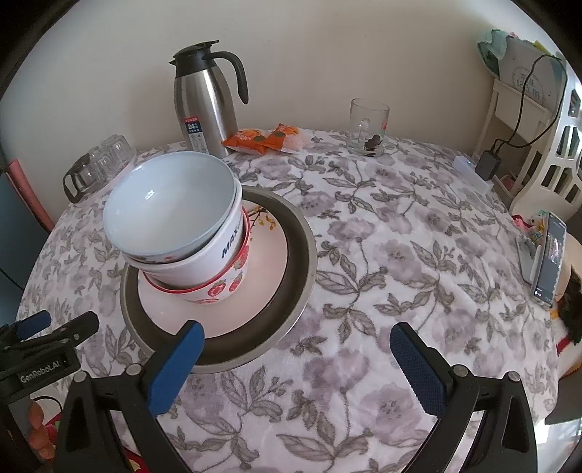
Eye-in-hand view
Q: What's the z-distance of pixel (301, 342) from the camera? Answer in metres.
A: 0.228 m
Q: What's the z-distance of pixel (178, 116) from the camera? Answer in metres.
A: 0.356 m
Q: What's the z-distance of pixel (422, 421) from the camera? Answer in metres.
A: 0.163 m
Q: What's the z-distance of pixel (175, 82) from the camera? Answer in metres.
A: 0.301 m
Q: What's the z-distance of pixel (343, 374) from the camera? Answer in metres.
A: 0.205 m
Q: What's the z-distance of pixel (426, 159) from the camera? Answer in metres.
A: 0.429 m
